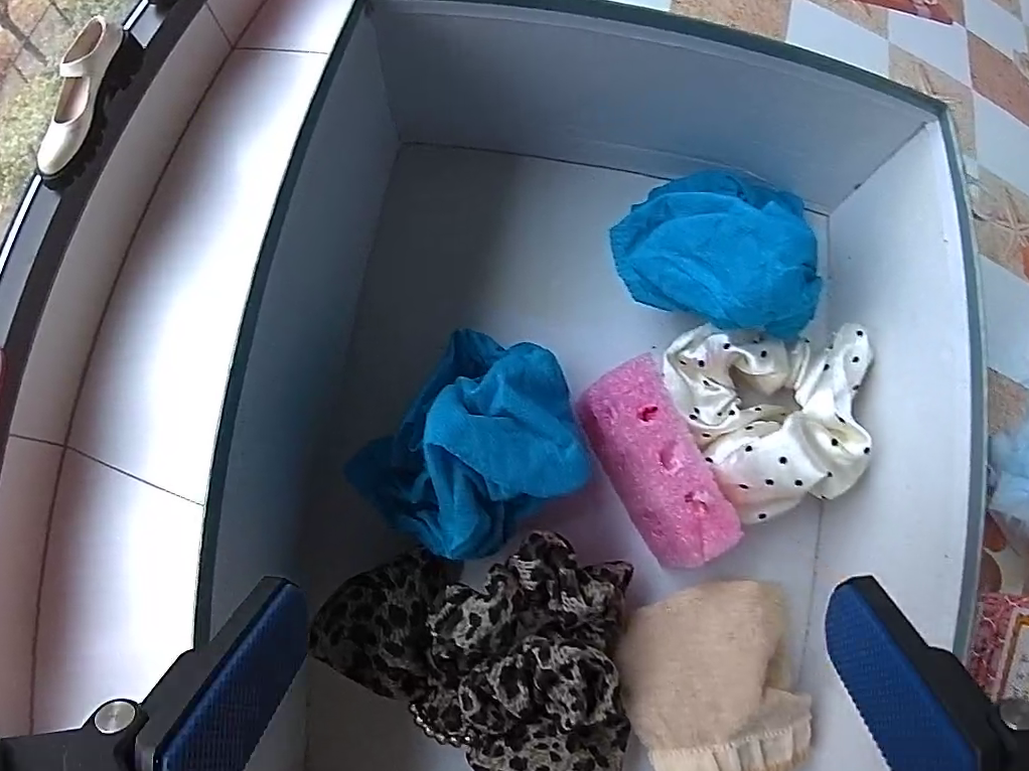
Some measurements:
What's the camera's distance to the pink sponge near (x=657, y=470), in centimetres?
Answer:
19.0 centimetres
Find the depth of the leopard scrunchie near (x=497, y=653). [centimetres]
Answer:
17.6 centimetres
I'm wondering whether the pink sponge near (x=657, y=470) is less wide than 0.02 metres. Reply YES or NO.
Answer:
NO
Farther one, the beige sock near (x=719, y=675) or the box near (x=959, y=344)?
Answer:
The beige sock
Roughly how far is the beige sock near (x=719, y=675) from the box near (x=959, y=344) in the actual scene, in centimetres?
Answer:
12.9 centimetres
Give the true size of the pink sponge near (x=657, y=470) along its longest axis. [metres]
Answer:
0.068 metres
